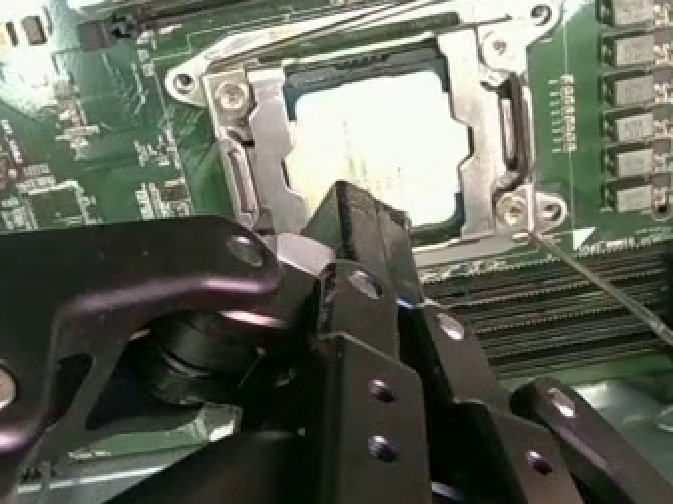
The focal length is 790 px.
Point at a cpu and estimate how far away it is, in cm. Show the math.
Location: (369, 142)
Edge pixels: (290, 132), (468, 152)
Span in pixels = √((468 − 290)² + (152 − 132)²) = 179 px
Real span ≈ 4.9 cm
Depth = focal length × real span ÷ span in pixels = 790 × 4.9 ÷ 179 = 21.6 cm
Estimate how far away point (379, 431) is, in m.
0.086
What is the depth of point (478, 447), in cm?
9.7
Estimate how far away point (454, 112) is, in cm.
20.8
